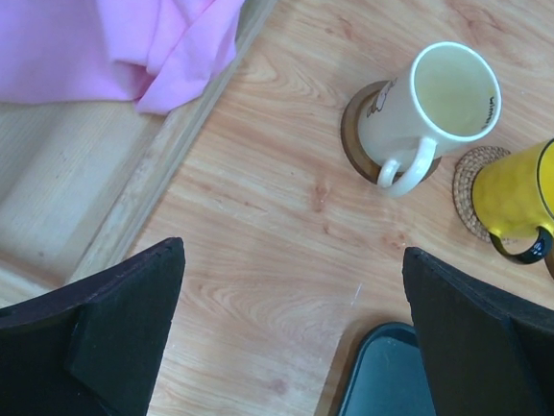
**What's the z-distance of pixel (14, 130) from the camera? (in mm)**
299mm

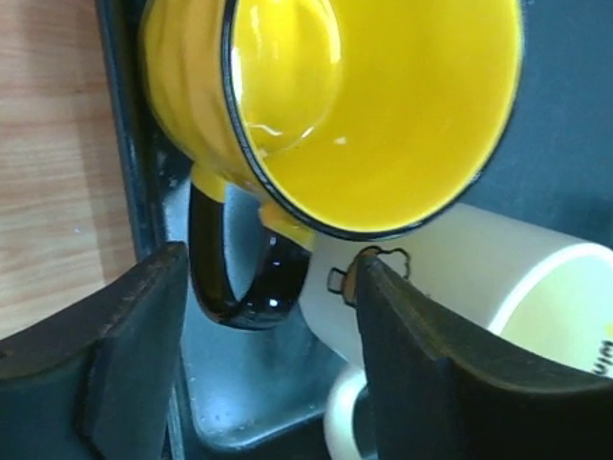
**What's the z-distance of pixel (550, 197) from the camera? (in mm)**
310mm

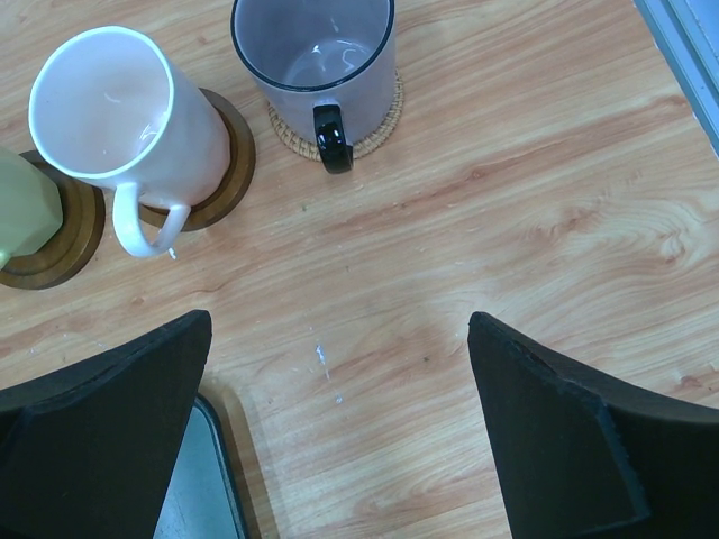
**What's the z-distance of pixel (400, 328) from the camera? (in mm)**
294mm

